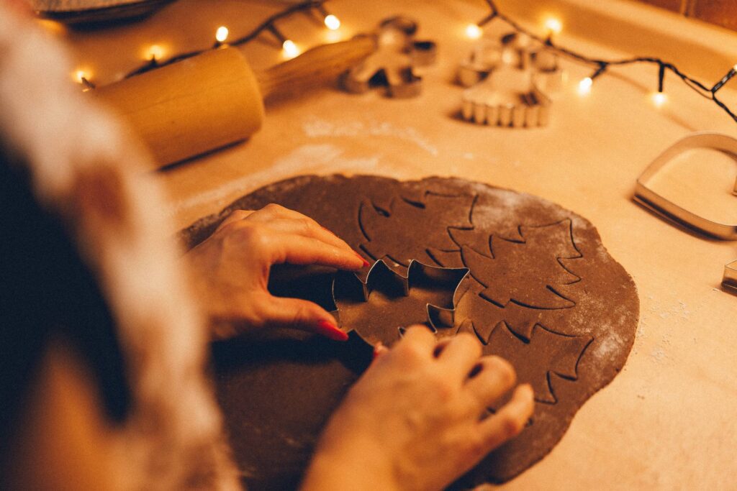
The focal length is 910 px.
(1) Can you tell whether the wooden rolling pin is broader than 0.04 meters?
Solution: yes
(2) Tell me how far it is between the tree-shaped cookie cutter seen at column 404, row 287 and the wooden rolling pin seen at column 216, row 97. A rough figure will do.
Solution: ~0.21 meters
